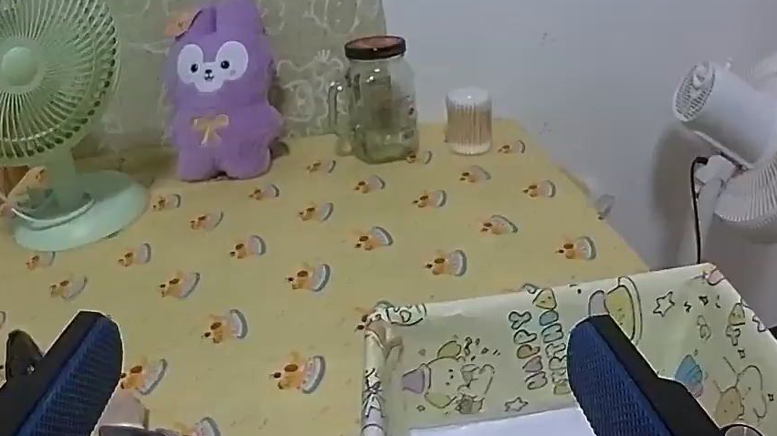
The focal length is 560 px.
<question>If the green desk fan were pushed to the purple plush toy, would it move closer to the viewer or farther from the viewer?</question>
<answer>farther</answer>
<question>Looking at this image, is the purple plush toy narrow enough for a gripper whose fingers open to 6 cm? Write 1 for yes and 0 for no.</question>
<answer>0</answer>
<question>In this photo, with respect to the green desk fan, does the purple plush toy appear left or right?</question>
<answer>right</answer>
